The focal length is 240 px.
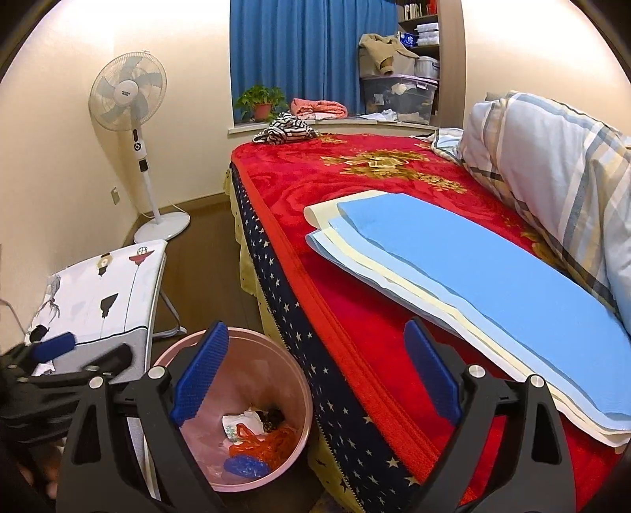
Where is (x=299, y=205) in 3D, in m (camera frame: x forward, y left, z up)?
(0.396, 0.026, 0.089)

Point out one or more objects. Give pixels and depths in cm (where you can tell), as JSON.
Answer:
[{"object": "plaid quilt", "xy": [553, 165]}, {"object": "bin", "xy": [299, 378], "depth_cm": 29.0}]

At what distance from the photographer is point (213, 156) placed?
1.380 meters

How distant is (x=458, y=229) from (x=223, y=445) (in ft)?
1.961

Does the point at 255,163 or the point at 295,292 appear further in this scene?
the point at 255,163

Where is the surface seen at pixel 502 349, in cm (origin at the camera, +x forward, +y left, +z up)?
(13.1, -14.0, -6.7)

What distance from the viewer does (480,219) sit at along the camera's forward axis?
0.357 m

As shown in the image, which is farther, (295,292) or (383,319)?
(295,292)

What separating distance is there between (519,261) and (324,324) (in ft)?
0.788

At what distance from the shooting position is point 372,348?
0.182 metres

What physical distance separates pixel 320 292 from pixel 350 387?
10.3 centimetres

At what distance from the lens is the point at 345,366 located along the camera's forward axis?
0.176 metres

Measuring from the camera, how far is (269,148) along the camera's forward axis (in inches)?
31.34

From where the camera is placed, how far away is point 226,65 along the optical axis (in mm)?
1059

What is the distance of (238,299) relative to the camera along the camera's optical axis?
0.889 m

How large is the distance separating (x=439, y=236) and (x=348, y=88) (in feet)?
7.785

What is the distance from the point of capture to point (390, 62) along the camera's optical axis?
1.529 meters

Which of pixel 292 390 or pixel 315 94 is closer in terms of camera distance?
pixel 292 390
